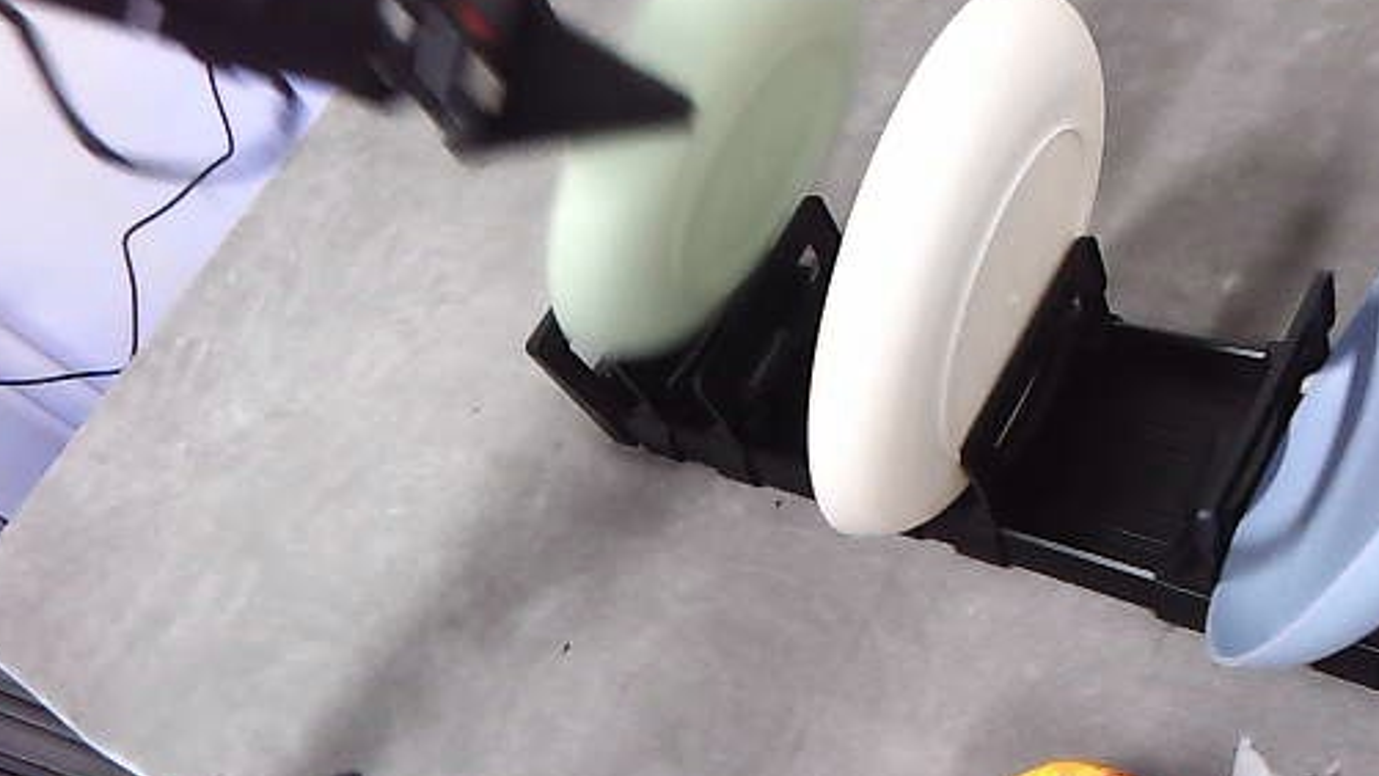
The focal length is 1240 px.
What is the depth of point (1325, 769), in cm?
42.1
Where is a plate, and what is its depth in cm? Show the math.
Location: (978, 188)
Edge pixels: (826, 517), (1066, 3)
Size in the image = √((1066 - 826)² + (517 - 3)²) = 567 px
Actual size ≈ 18.3 cm
Distance from the camera = focal length × actual size / size in the image = 1240 × 18.3 / 567 = 40.0 cm
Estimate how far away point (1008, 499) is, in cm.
49.5
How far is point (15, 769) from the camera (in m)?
1.632
